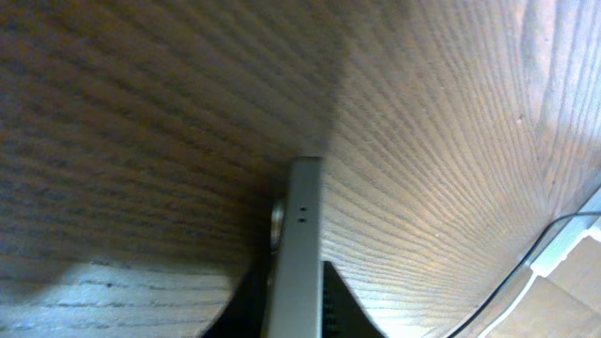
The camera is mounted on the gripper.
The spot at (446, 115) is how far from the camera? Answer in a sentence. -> Looking through the camera, the spot at (446, 115) is about 0.115 m away.
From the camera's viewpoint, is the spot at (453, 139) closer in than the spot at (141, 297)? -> no
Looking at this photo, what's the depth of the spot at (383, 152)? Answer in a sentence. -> The spot at (383, 152) sits 0.106 m from the camera.
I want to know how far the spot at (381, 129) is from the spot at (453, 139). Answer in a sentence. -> From the spot at (381, 129) to the spot at (453, 139) it is 0.049 m.
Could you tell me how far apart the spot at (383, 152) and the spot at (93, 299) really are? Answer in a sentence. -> Taking depth into account, the spot at (383, 152) and the spot at (93, 299) are 0.092 m apart.
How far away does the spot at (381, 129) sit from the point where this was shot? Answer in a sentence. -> The depth of the spot at (381, 129) is 0.098 m.
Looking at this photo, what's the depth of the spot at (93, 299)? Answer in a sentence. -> Relative to the camera, the spot at (93, 299) sits at a depth of 0.071 m.
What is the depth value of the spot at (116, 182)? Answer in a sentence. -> The distance from the camera to the spot at (116, 182) is 0.060 m.
